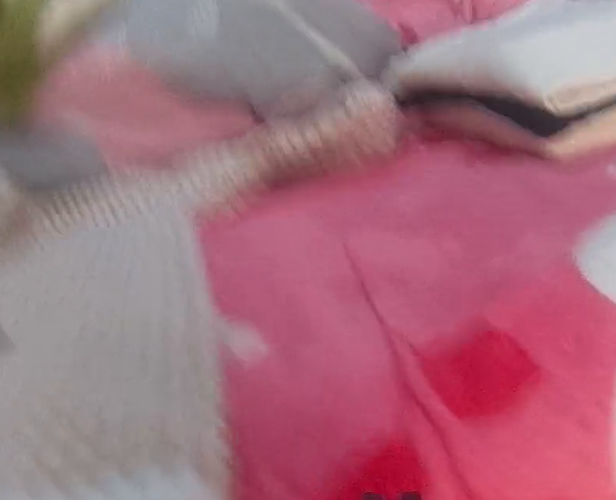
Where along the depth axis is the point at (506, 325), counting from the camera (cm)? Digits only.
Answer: 25
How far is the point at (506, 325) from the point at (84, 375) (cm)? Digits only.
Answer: 21
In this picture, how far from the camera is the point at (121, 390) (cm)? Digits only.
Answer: 26
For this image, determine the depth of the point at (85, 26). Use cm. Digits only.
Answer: 66
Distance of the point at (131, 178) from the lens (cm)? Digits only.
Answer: 68
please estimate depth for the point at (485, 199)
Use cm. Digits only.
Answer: 40
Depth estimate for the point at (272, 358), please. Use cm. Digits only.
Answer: 27
